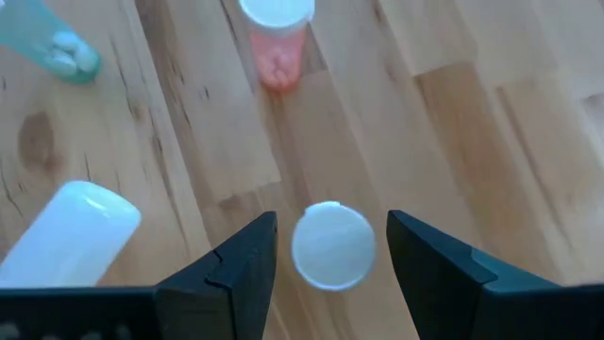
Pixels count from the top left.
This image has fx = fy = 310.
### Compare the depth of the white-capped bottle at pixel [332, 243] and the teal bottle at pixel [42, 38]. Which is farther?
The teal bottle is further.

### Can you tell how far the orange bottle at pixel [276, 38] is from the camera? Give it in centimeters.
Estimated at 11.3 cm.

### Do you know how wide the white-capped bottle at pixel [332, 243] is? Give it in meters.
About 0.026 m, judging by the image.

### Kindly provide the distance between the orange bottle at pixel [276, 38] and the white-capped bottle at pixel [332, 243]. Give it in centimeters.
roughly 7.6 cm

